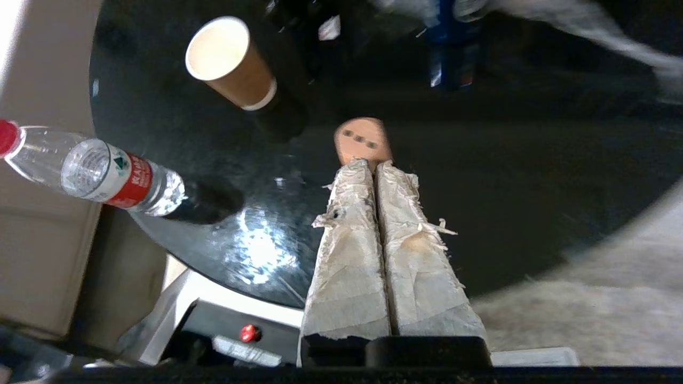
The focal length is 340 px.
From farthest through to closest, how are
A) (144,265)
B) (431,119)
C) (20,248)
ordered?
(144,265) → (20,248) → (431,119)

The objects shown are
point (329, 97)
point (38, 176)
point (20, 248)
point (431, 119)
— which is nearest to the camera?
point (38, 176)

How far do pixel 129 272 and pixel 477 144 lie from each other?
1035mm

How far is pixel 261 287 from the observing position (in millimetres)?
410

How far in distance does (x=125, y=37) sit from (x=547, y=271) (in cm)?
75.5

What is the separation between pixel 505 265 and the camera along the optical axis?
34.0cm

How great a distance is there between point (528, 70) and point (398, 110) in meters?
0.153

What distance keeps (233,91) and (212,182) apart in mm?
128

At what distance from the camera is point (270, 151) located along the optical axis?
46.2cm

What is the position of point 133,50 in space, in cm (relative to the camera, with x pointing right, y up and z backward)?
(-37.1, 25.5, -60.5)

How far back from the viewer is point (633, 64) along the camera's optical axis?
35.9cm

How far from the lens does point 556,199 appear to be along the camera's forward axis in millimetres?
346

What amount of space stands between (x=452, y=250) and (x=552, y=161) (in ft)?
0.464

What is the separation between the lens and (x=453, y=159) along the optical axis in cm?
38.8

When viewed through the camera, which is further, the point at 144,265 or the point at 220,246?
the point at 144,265

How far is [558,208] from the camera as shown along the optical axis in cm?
34.2

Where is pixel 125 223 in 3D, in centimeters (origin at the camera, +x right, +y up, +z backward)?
(-67.4, -9.2, -106.4)

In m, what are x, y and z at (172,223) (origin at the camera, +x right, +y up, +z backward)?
(-0.232, -0.040, -0.469)

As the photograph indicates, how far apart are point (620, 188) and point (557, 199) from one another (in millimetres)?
57

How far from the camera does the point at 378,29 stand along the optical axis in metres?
0.463

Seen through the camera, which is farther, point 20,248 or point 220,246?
point 20,248

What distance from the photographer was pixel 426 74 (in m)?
0.426

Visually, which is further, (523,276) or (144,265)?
(144,265)
